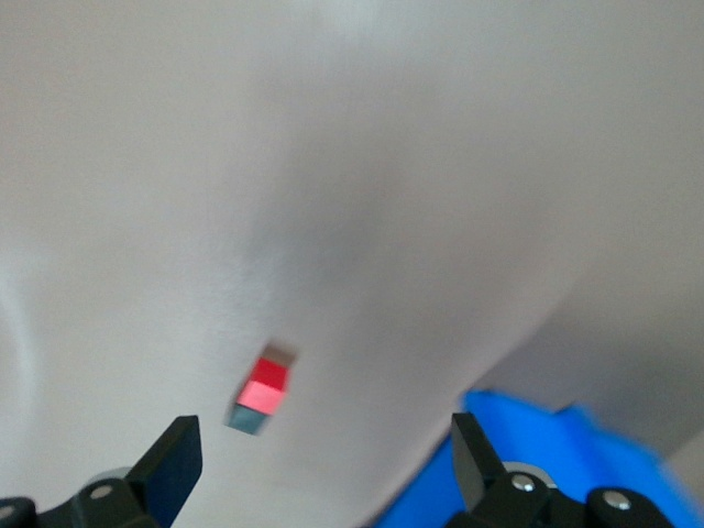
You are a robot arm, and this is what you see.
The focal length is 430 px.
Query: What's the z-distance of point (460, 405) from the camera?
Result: About 479 millimeters from the camera.
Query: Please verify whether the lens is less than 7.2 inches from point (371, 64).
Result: no
